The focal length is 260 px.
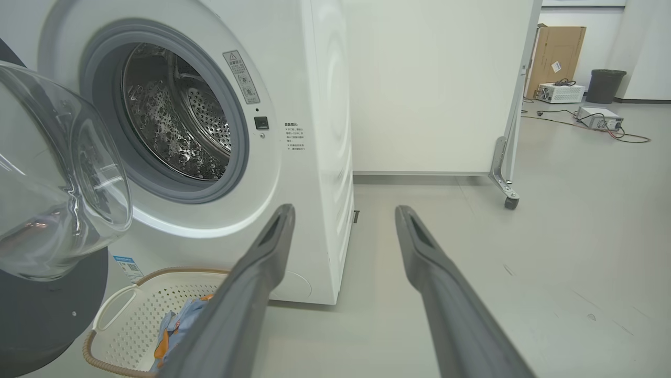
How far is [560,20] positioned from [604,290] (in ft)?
9.563

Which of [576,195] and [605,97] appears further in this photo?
[605,97]

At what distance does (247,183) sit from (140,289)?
1.135 feet

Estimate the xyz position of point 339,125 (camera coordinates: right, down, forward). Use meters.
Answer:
(0.015, -0.139, 0.591)

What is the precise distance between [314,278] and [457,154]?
2.539 ft

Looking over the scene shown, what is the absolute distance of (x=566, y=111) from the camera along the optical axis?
80.02 inches

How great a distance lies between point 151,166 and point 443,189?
1.017 metres

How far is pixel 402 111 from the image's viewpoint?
3.126ft

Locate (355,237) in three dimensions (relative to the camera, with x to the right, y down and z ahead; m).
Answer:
(0.073, 0.168, 0.853)

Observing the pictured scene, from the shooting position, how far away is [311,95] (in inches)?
14.66

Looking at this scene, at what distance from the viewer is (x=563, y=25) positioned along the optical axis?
232.8cm

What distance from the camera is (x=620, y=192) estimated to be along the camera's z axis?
0.963 meters

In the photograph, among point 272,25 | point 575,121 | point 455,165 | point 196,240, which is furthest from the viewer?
point 575,121

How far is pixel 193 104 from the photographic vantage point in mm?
759

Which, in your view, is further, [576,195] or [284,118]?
[576,195]

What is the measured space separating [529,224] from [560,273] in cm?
21.7

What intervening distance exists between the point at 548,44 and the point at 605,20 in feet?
2.052

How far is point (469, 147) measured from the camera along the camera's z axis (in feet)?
3.283

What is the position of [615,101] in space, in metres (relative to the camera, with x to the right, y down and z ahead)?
(2.642, -0.797, 2.268)

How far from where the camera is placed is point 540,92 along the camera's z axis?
7.881 feet

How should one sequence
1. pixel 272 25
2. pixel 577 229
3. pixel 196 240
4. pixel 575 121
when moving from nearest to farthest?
pixel 272 25 → pixel 196 240 → pixel 577 229 → pixel 575 121

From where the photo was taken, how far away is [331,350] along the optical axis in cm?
53.5
